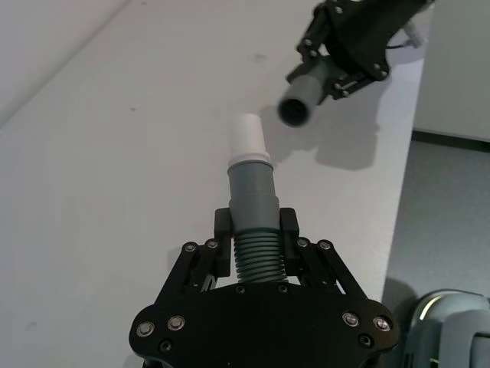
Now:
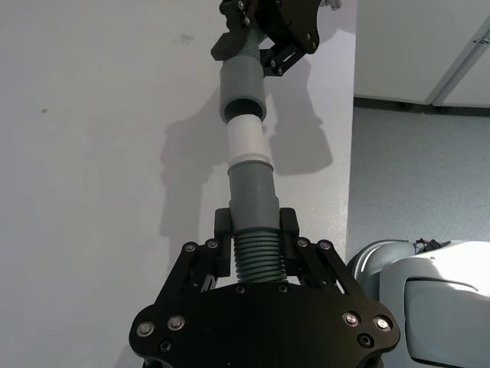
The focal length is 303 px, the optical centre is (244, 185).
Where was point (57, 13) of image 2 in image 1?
[156, 36]
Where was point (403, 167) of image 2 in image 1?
[481, 213]
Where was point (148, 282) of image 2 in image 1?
hidden
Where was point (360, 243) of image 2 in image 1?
[423, 290]
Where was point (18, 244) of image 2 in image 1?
[97, 211]
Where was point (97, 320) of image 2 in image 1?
[148, 283]
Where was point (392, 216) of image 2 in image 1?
[463, 265]
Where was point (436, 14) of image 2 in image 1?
out of view
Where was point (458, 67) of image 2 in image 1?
out of view
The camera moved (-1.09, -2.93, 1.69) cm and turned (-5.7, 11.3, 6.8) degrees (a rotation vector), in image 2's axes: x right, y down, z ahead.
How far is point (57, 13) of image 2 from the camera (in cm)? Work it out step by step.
In image 1: (156, 36)
Lens distortion: small
Corrected for the turn = (156, 36) rotated by (5.7, -11.3, -6.8) degrees = (56, -2)
Disparity in y = -2 - 13 = -15 px
Pixels from centre = -2 - 185 = -187 px
Depth = (focal length * move down - pixels from centre * move ahead) / disparity = (303 * (-2.93) - (-187) * 1.69) / (-15) = (-887.79 - (-316.03)) / (-15) = -571.76 / (-15) = 38.1 cm
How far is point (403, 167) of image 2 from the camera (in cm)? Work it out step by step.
In image 1: (481, 213)
Lens distortion: small
Corrected for the turn = (481, 213) rotated by (5.7, -11.3, -6.8) degrees = (396, 160)
Disparity in x = 396 - 403 = -7 px, too small to triangulate
Estimated depth ≈ 113.6 cm
